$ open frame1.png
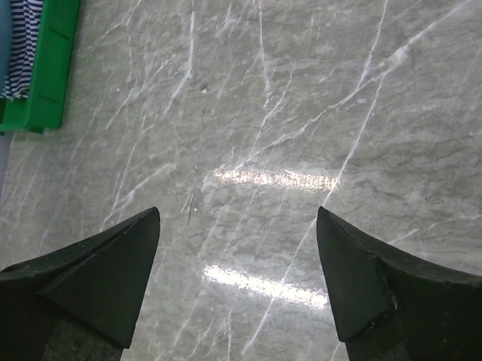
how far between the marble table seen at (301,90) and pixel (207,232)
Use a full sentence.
A string stretched from the marble table seen at (301,90) to pixel (207,232) would measure 20.0 cm.
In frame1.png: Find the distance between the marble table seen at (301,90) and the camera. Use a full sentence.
The distance from the camera to the marble table seen at (301,90) is 33.0 cm.
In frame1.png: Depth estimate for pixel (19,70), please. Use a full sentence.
Pixel (19,70) has a depth from the camera of 54.1 cm.
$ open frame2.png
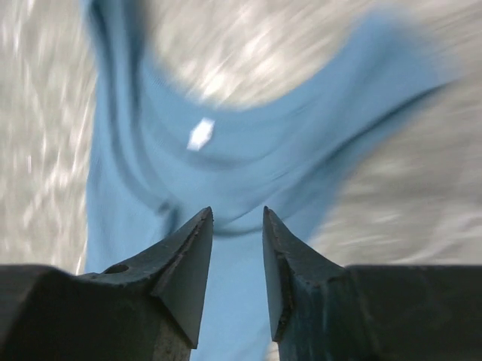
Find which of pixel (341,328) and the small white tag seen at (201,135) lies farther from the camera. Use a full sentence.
Of pixel (341,328) and the small white tag seen at (201,135), the more remote from the camera is the small white tag seen at (201,135).
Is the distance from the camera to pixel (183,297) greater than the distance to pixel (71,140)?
No
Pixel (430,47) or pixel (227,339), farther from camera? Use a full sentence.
Looking at pixel (430,47) and pixel (227,339), the one further back is pixel (227,339).
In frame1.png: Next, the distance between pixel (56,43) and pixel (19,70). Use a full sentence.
The segment joining pixel (56,43) and pixel (19,70) has a length of 9.3 cm.
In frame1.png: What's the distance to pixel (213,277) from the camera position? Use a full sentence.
Looking through the camera, pixel (213,277) is about 35.3 cm away.
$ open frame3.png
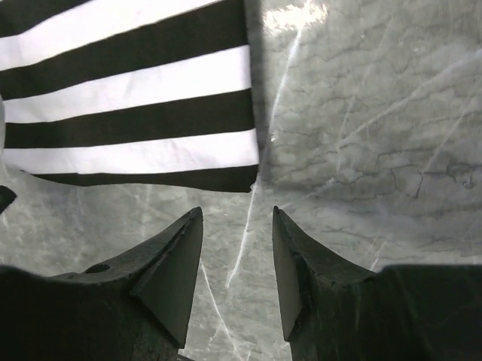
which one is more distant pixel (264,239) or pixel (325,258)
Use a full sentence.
Of pixel (264,239) and pixel (325,258), the more distant from the viewpoint is pixel (264,239).
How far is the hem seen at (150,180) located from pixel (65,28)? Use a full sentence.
The segment joining the hem seen at (150,180) and pixel (65,28) has a length of 10.1 cm.
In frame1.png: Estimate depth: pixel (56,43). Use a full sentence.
The depth of pixel (56,43) is 52.3 cm.
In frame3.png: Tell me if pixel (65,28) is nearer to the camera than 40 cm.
Yes
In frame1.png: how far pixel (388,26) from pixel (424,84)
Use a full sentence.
Pixel (424,84) lies at a distance from pixel (388,26) of about 7.3 cm.
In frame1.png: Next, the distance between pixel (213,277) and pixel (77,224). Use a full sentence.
A straight line from pixel (213,277) to pixel (77,224) would be 27.9 cm long.
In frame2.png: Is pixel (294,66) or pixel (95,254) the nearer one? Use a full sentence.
From the camera's viewpoint, the closer of pixel (294,66) and pixel (95,254) is pixel (294,66).
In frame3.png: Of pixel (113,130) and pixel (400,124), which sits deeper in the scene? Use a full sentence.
Comparing pixel (400,124) and pixel (113,130), the more distant object is pixel (113,130).
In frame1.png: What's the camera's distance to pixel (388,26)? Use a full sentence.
The scene depth at pixel (388,26) is 29.5 cm.
